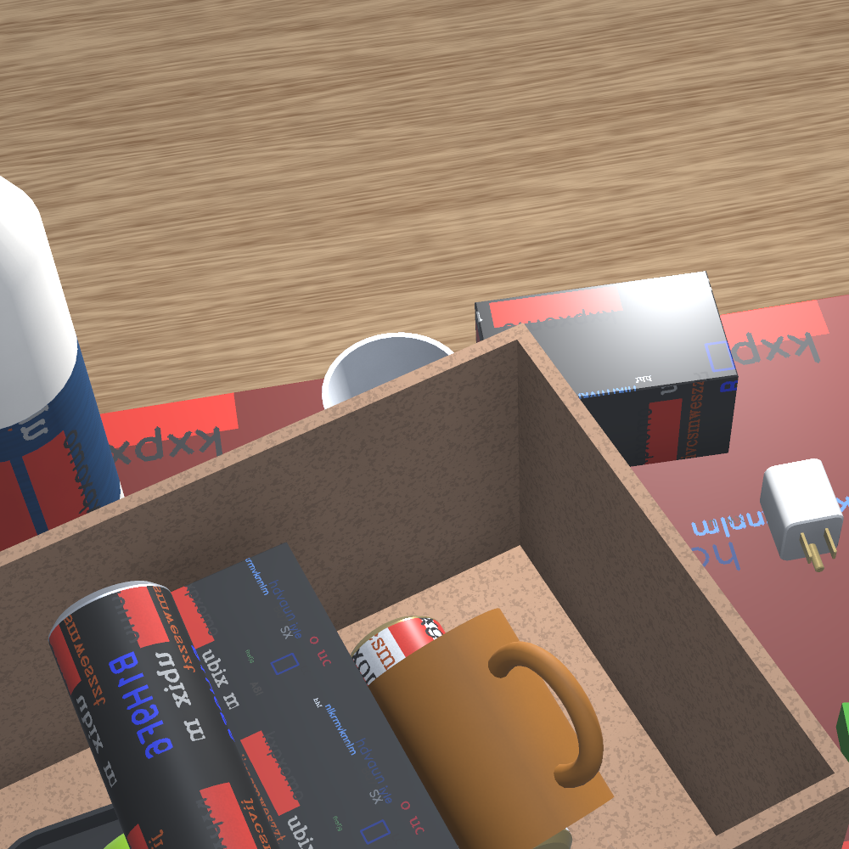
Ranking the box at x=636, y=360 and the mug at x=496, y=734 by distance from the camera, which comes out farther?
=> box
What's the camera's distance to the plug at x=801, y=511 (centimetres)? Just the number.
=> 96.6
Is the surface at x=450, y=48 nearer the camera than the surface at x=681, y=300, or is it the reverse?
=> surface at x=681, y=300
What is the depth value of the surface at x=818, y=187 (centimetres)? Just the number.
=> 209.5
